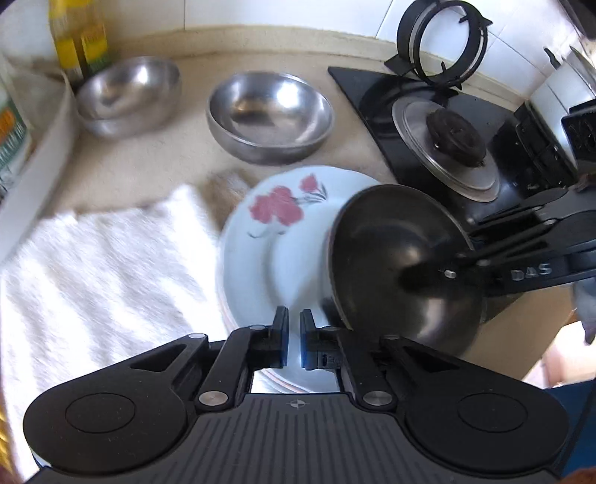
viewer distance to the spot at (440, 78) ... 424 mm
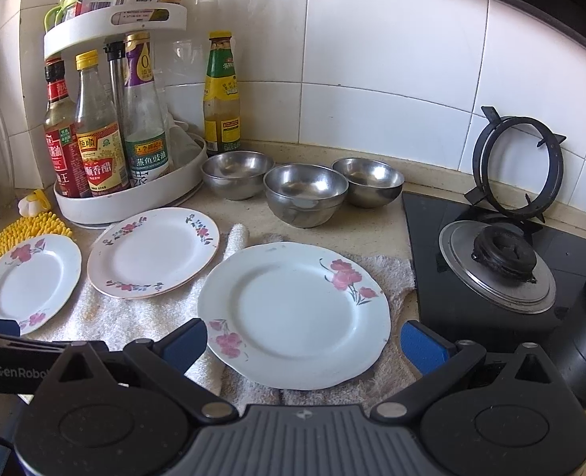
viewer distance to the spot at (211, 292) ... 263 mm
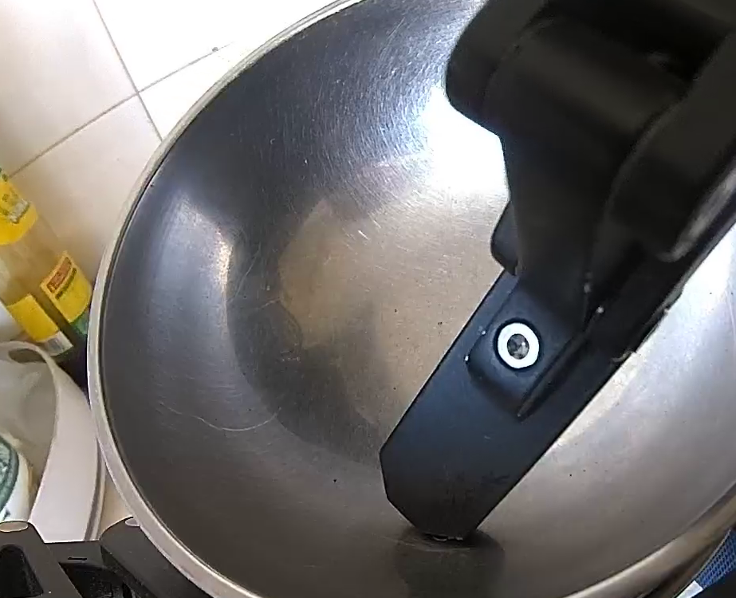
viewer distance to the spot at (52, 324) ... 408 mm
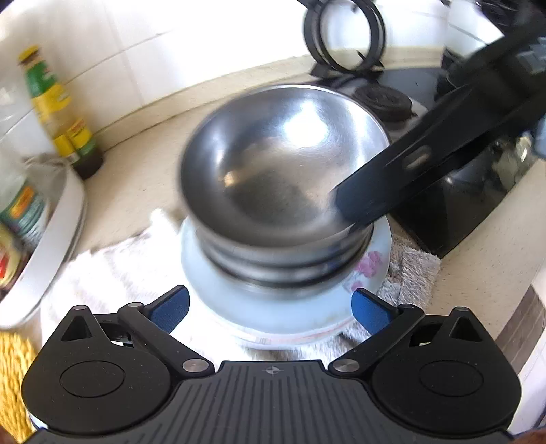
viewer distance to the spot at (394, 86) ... 413 mm
